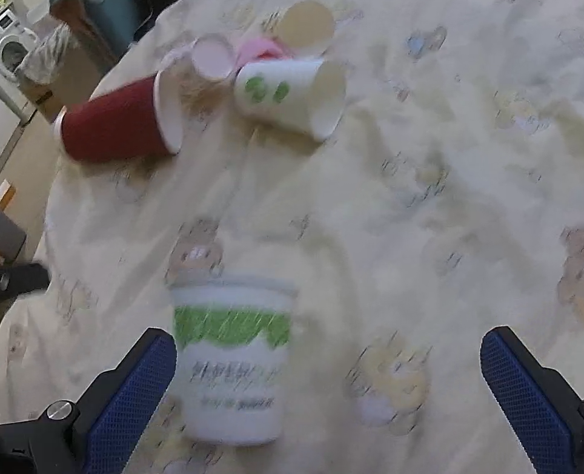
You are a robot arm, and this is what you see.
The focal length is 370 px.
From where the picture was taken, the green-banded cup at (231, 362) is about 169 millimetres away.
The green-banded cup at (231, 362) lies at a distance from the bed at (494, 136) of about 251 millimetres.
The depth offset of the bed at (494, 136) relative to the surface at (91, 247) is -67 millimetres.
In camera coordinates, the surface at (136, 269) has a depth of 304 millimetres.
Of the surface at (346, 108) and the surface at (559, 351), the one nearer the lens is the surface at (559, 351).
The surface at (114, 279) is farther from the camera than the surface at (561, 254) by 108 millimetres.
